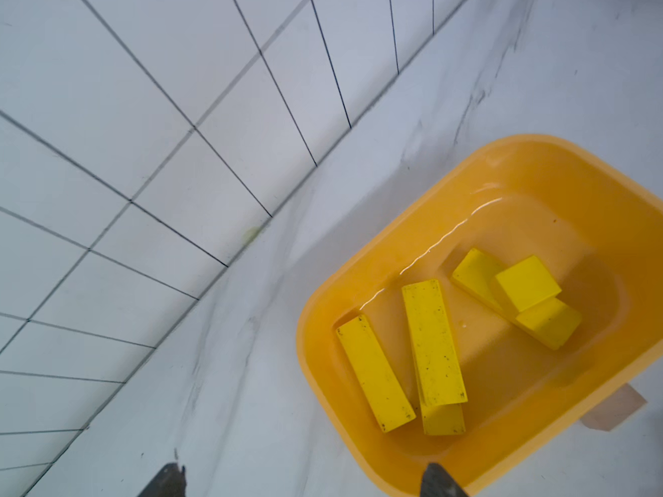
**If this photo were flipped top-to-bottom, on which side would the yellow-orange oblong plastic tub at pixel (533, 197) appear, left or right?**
Right

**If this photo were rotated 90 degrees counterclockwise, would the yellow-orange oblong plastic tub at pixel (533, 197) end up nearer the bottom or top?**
Top

